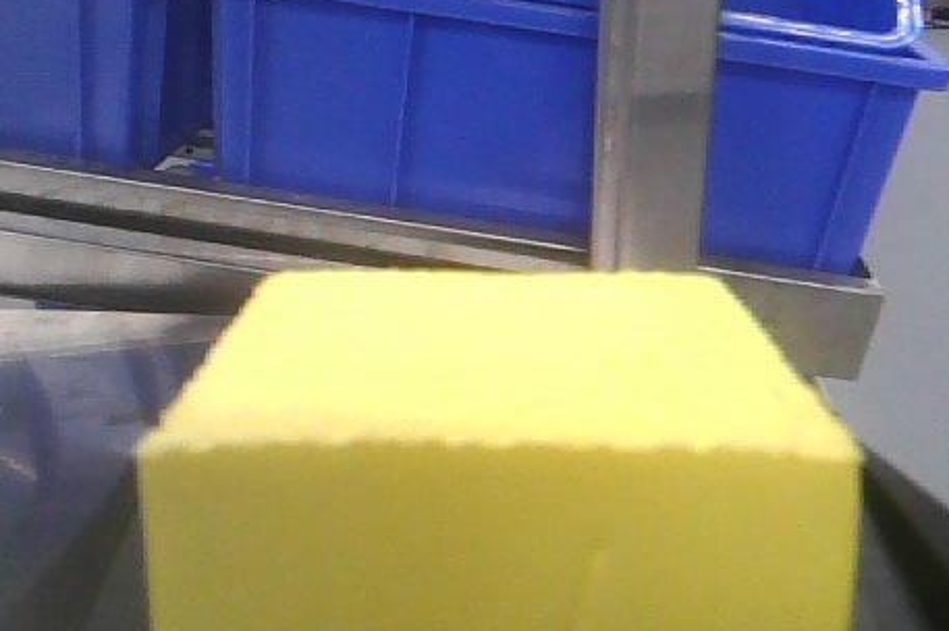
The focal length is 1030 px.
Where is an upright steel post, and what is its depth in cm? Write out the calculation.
Pixel: (667, 1)
Endpoints: (600, 17), (716, 22)
Size in pixels = √((716 − 600)² + (22 − 17)²) = 116 px
True size ≈ 6.3 cm
Depth = focal length × true size / size in pixels = 1030 × 6.3 / 116 = 55.9 cm
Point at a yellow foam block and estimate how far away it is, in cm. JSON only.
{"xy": [499, 519], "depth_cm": 7.3}
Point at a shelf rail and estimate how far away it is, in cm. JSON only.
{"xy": [250, 221], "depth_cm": 67.0}
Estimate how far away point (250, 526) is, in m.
0.074
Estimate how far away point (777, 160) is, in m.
0.655
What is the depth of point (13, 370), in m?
0.567
